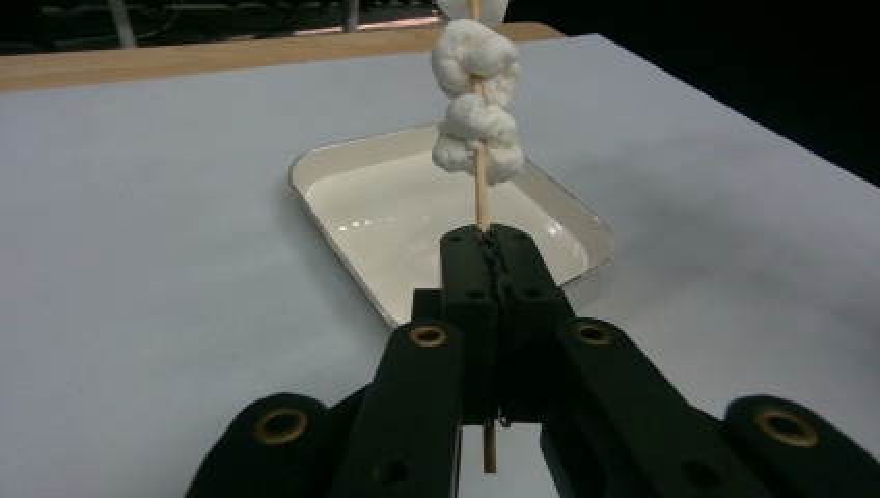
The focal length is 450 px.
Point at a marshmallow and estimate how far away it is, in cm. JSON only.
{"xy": [472, 52], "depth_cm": 10.2}
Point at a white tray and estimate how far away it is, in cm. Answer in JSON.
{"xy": [382, 200], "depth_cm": 27.5}
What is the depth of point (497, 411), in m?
0.084
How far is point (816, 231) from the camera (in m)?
0.342
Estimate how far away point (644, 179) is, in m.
0.350
